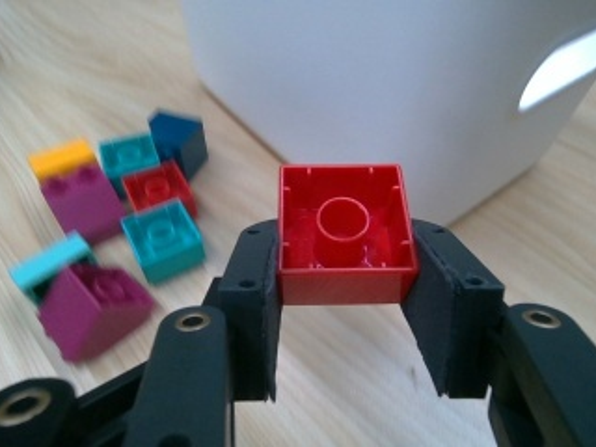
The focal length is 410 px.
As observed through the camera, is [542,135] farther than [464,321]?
Yes

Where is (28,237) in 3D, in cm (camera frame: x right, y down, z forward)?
(-15.1, 0.8, 23.0)

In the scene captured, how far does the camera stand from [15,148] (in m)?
0.28

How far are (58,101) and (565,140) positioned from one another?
39.4cm

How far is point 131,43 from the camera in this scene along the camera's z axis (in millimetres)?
384

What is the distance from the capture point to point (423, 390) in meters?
0.18

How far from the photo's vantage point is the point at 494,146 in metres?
0.19

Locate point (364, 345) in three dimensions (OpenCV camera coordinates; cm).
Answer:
(3.2, 5.8, 19.3)

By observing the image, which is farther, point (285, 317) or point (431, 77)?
point (285, 317)

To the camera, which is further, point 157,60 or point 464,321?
point 157,60

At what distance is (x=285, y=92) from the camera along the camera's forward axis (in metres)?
0.22

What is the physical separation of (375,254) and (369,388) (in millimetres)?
103

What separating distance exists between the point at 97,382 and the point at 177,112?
0.20 m

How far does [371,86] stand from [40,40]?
368 mm

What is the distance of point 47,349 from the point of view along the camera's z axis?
0.617ft

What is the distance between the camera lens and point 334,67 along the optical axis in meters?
0.18

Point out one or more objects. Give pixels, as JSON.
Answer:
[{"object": "red brick", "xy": [341, 233]}]

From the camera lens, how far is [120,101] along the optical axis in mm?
321
